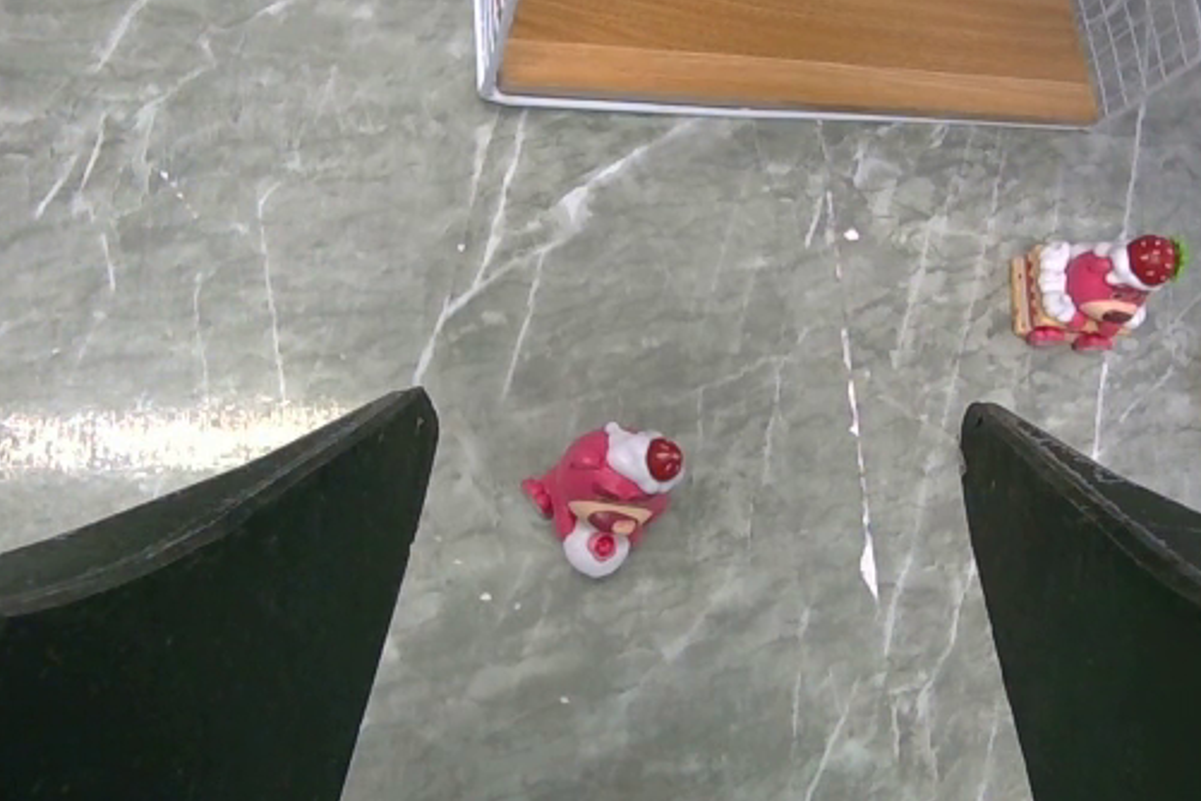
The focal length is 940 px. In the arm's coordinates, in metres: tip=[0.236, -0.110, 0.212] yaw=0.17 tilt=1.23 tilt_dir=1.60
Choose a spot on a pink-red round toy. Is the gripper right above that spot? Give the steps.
Pink-red round toy: pixel (607, 488)
Going straight down, the gripper lands at: (505, 528)
Offset right in the picture ≈ 0.023 m
Offset up in the picture ≈ 0.009 m
Picture right, in the arm's axes = (cos(yaw), sin(yaw)) = (cos(0.17), sin(0.17)) = (0.986, 0.169)
Picture up, in the arm's axes = (-sin(yaw), cos(yaw)) = (-0.169, 0.986)
Move = offset right × picture right + offset up × picture up = 0.023 × (0.986, 0.169) + 0.009 × (-0.169, 0.986) = (0.021, 0.013) m
New position = tip + move = (0.236, -0.110) + (0.021, 0.013) = (0.257, -0.097) m
Distance to move = √(0.021² + 0.013²) = 0.025 m
Lined up (within 0.02 m)? 0.025 ≥ 0.02, so no
